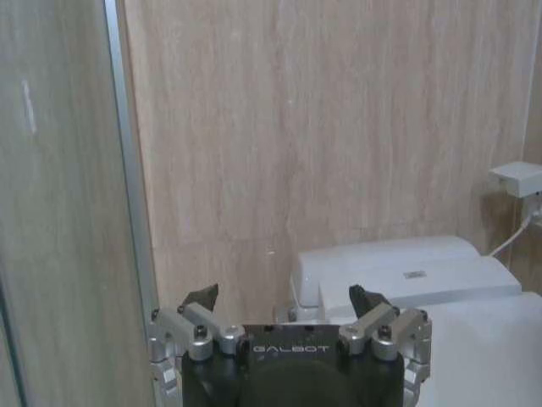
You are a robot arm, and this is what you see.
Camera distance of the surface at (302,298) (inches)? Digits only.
23.8

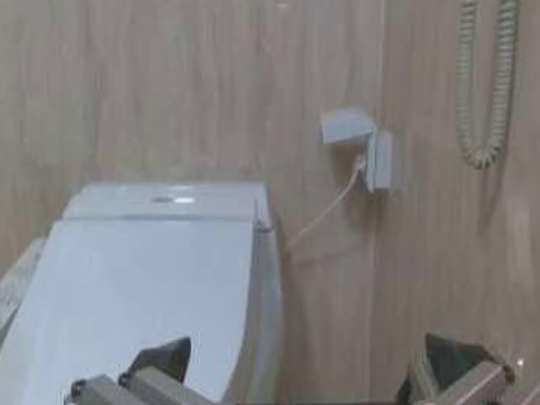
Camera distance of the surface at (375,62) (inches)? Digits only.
46.8

